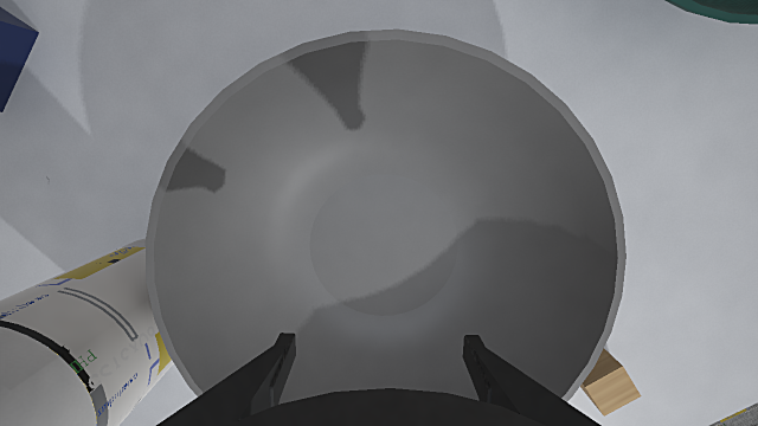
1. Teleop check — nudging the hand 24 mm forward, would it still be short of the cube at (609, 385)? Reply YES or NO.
YES
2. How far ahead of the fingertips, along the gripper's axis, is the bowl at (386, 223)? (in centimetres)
About 6.2 cm
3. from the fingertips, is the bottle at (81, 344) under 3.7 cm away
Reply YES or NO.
NO
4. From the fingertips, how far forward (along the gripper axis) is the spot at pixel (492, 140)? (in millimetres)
About 42 mm
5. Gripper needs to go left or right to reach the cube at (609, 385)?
Right
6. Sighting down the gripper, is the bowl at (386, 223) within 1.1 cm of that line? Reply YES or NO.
NO
